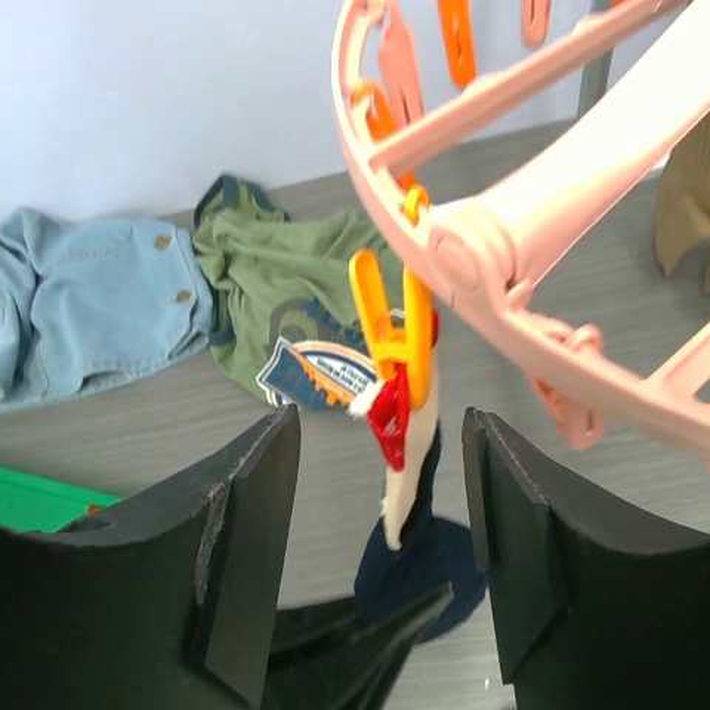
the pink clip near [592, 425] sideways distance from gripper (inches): right by 2.4
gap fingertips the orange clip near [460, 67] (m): 0.265
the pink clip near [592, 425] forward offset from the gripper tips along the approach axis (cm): 0.9
